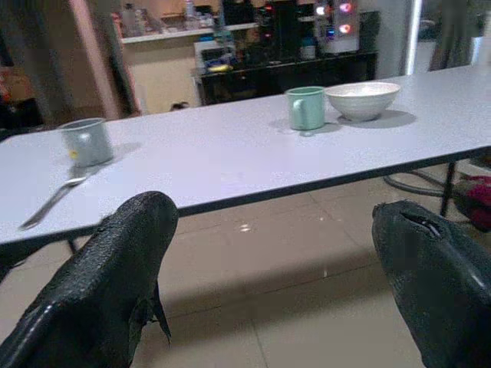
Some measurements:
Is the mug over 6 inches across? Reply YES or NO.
NO

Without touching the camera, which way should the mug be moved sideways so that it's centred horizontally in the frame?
right

